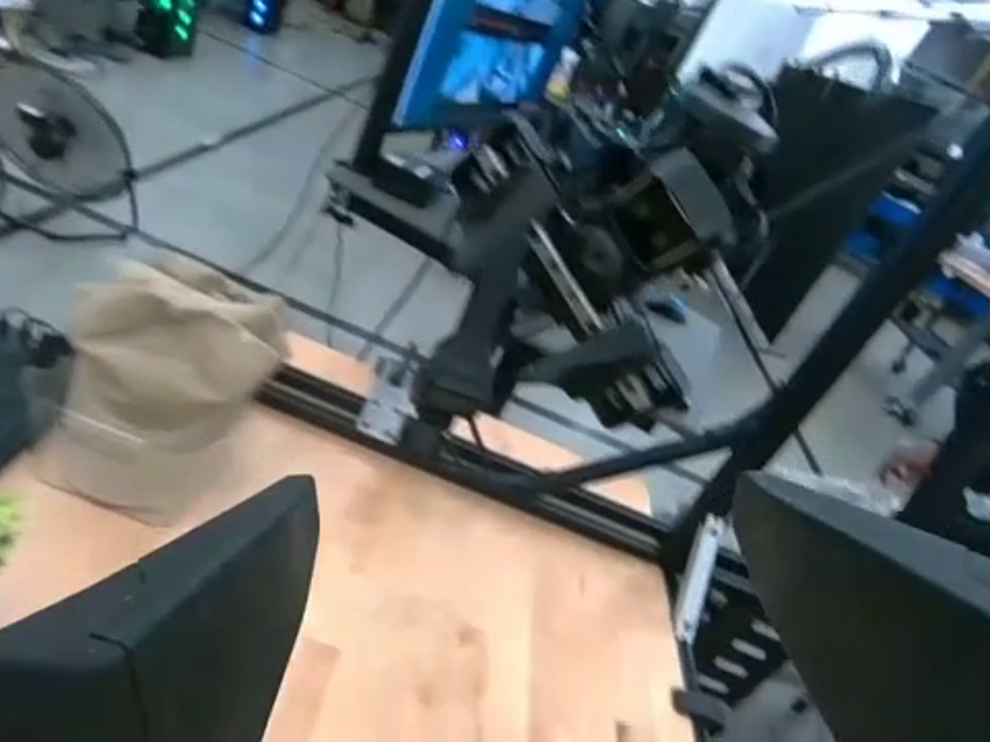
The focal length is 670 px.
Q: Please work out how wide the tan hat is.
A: I'd put it at 14.7 cm.
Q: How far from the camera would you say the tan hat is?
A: It's roughly 61.8 cm from the lens.
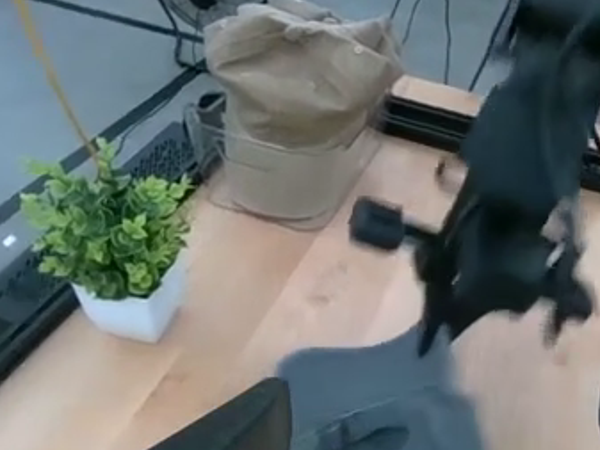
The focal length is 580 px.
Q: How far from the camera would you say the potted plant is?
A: It's roughly 41.5 cm from the lens.
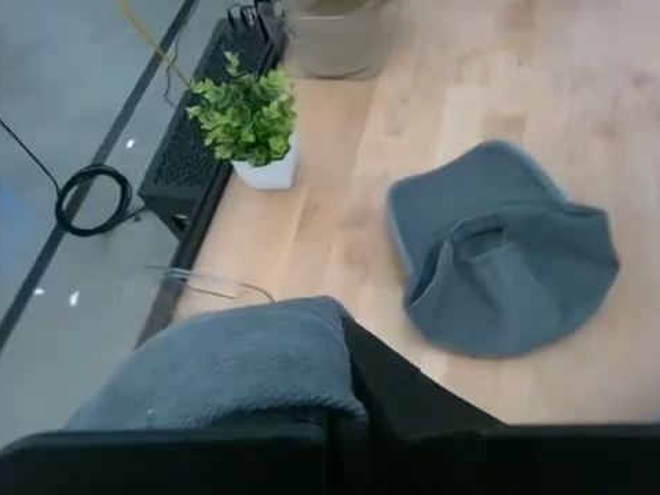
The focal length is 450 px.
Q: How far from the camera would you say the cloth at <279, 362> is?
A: It's roughly 7.6 cm from the lens.
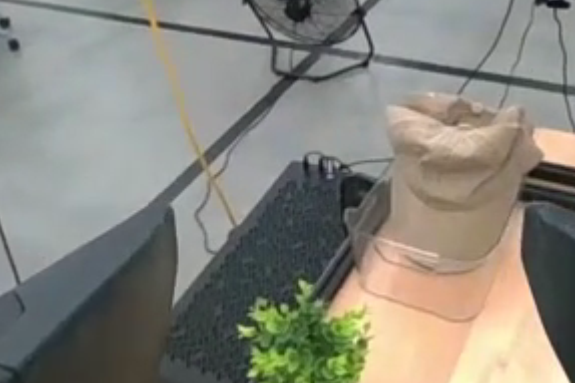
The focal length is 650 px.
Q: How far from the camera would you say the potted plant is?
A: It's roughly 56.2 cm from the lens.
